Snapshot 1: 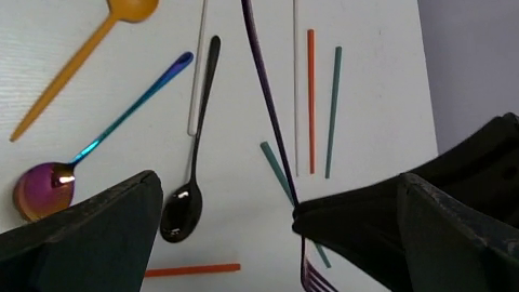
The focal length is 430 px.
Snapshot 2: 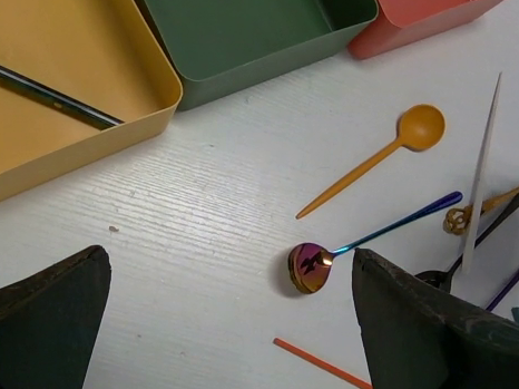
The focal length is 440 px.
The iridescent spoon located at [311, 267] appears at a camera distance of 0.339 m.
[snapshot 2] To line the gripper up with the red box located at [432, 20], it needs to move 0.170 m to the right.
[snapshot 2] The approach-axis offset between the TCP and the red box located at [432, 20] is 0.292 m.
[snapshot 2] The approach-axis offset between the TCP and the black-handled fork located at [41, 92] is 0.177 m.
